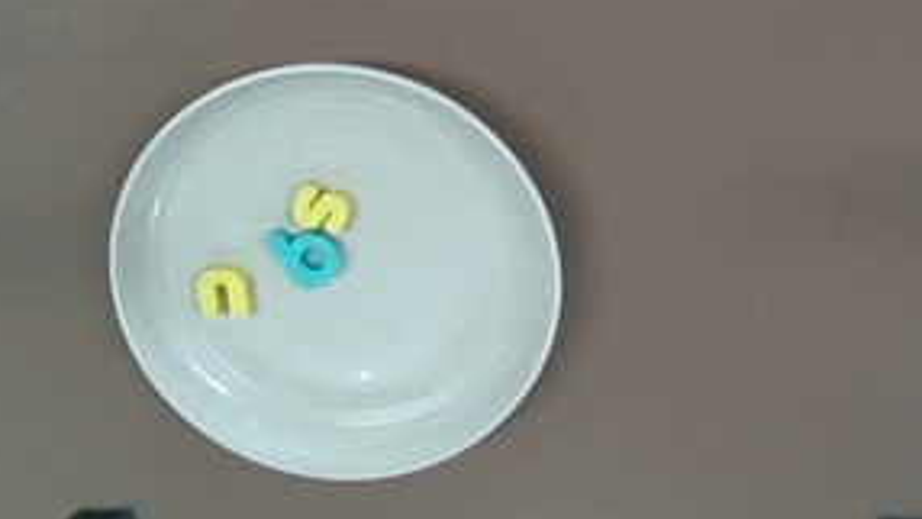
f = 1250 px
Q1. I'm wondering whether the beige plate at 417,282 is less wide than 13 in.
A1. Yes

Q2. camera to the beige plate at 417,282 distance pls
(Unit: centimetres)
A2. 56.6 cm

